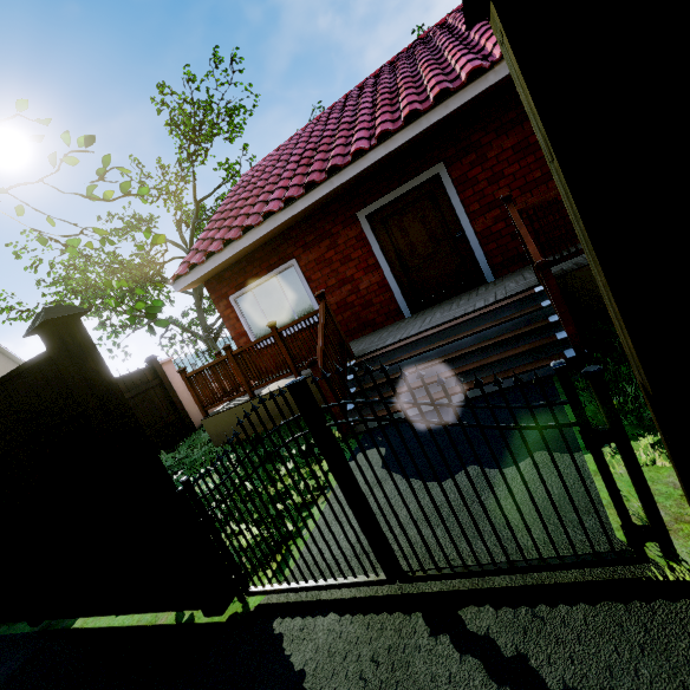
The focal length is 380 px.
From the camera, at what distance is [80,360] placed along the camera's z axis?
2639 millimetres

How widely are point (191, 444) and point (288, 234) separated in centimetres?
533

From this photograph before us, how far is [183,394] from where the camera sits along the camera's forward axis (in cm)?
1047

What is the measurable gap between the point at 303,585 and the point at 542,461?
198cm

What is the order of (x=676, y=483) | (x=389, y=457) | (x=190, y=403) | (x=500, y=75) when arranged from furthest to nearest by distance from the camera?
(x=190, y=403), (x=500, y=75), (x=389, y=457), (x=676, y=483)

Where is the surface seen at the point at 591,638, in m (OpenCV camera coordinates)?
(1.09, 1.30, 1.70)

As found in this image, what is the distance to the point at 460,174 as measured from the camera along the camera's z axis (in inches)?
255

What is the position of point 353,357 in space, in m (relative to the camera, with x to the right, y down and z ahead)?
(0.14, 0.20, 5.99)

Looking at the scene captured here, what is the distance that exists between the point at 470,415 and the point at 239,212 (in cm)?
749

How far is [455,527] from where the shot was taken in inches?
106

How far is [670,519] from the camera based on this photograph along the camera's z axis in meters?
2.04

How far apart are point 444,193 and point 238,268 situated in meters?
4.68

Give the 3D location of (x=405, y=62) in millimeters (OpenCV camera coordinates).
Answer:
(1395, -6520, 8679)

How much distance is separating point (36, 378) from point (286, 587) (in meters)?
2.51

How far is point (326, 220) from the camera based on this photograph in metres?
7.49

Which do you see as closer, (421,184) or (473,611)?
(473,611)

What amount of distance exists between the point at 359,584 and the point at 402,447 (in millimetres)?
1734

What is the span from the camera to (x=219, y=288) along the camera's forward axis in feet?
29.1

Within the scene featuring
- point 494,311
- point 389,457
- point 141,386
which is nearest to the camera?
point 389,457

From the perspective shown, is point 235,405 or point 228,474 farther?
point 235,405

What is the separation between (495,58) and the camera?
5.35 metres

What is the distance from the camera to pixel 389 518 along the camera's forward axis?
123 inches

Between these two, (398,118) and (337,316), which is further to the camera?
(337,316)
